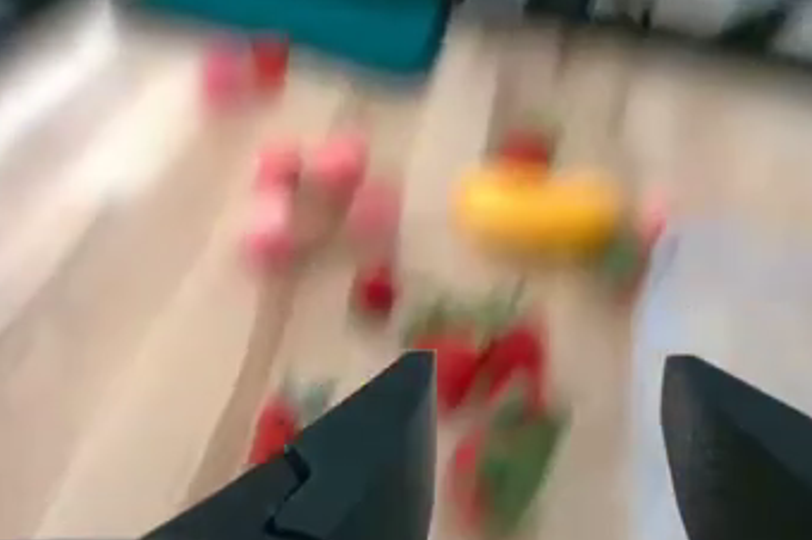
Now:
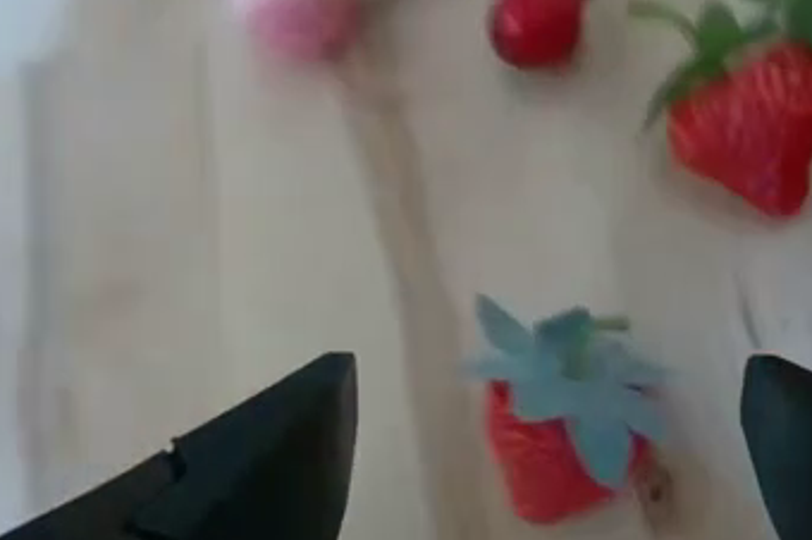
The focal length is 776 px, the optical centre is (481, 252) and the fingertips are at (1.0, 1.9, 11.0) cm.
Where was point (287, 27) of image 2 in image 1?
[256, 247]
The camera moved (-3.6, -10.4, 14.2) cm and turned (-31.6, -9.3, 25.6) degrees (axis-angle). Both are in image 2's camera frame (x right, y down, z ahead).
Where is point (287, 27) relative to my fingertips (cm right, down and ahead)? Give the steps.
Same point in image 1: (256, 247)
Lens distortion: small
Without the rotation = (256, 247) rotated by (31.6, 9.3, -25.6) degrees = (285, -119)
Shift in y = -119 - 27 = -146 px
Pixels from centre = -119 - 252 = -371 px
Depth = (focal length * move down - pixels from centre * move ahead) / shift = (776 * (-10.4) - (-371) * 14.2) / (-146) = (-8070.4 - (-5268.2)) / (-146) = -2802.2 / (-146) = 19.2 cm
Right of the camera = (x - centre x) * depth / focal length = (287 - 481) * 19.2 / 776 = -4.8 cm
Down from the camera = (y - centre y) * depth / focal length = (27 - 252) * 19.2 / 776 = -5.6 cm
From the fingertips = (right, down, depth) - fingertips = (-4.8, -5.6, 19.2) - (1.0, 1.9, 11.0) = (-5.8, -7.5, 8.2) cm
Would the fingertips close on that exact spot? no
